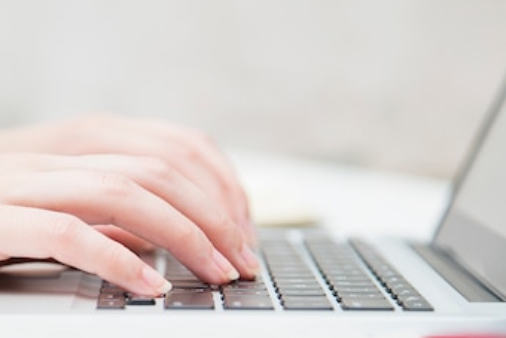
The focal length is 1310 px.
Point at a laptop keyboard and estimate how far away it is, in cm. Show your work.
Location: (290, 283)
Edge pixels: (100, 292), (404, 277)
Span in the image = √((404 - 100)² + (292 - 277)²) = 304 px
Real span ≈ 10.8 cm
Depth = focal length × real span / span in the image = 1310 × 10.8 / 304 = 46.5 cm
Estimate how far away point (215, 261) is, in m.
0.462
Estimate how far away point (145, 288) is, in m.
0.432
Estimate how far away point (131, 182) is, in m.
0.456
